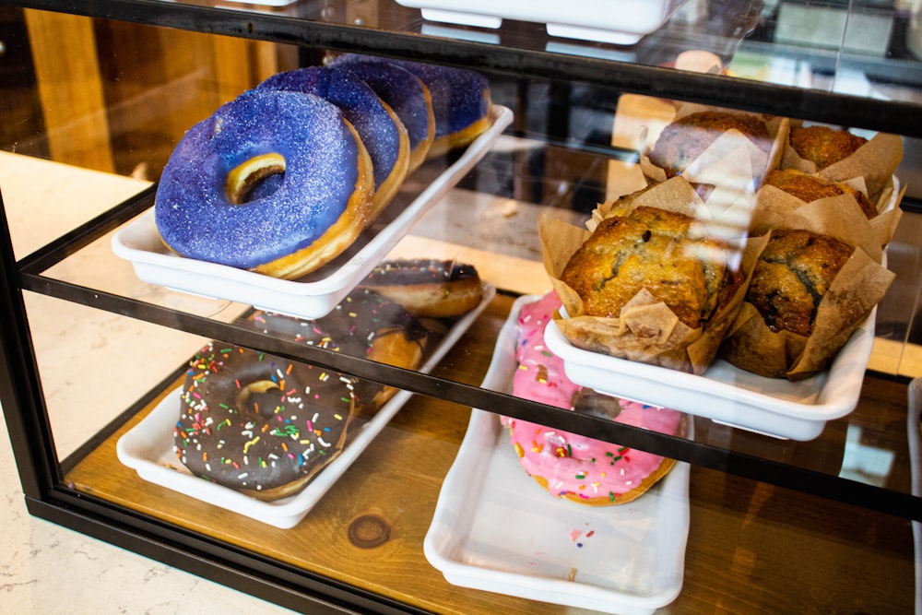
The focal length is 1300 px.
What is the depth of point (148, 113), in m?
0.661
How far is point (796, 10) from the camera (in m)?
0.542
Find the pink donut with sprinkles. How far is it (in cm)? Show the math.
Location: (573, 450)
Edge pixels: (518, 321), (632, 498)
Size in pixels = sqrt((632 - 518)^2 + (498 - 321)^2) = 211 px
True size ≈ 10.6 cm
Depth = focal length * true size / size in pixels = 1300 * 10.6 / 211 = 65.3 cm
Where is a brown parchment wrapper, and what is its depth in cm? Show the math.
Location: (644, 310)
Edge pixels: (542, 249), (726, 328)
Size in pixels = sqrt((726 - 542)^2 + (328 - 249)^2) = 200 px
True size ≈ 8.3 cm
Depth = focal length * true size / size in pixels = 1300 * 8.3 / 200 = 54.0 cm
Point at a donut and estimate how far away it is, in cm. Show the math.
Location: (279, 205)
Edge pixels: (154, 210), (370, 162)
Size in pixels = sqrt((370 - 154)^2 + (210 - 162)^2) = 221 px
True size ≈ 9.9 cm
Depth = focal length * true size / size in pixels = 1300 * 9.9 / 221 = 58.2 cm
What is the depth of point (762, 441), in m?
0.537
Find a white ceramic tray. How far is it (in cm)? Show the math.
Location: (291, 290)
Edge pixels: (142, 279), (510, 122)
Size in pixels = sqrt((510 - 142)^2 + (279 - 122)^2) = 400 px
True size ≈ 18.3 cm
Depth = focal length * true size / size in pixels = 1300 * 18.3 / 400 = 59.5 cm
